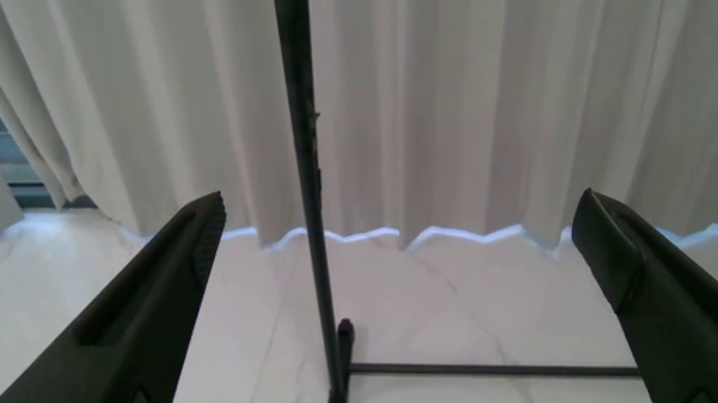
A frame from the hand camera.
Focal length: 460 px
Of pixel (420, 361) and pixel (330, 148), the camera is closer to pixel (420, 361).
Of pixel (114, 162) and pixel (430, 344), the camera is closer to pixel (430, 344).
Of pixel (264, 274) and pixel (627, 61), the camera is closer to pixel (627, 61).
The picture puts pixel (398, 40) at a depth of 43.2 inches.
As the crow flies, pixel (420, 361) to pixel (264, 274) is 19.9 inches.
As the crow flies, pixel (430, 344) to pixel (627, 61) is 32.1 inches.
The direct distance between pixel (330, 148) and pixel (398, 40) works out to 13.2 inches.
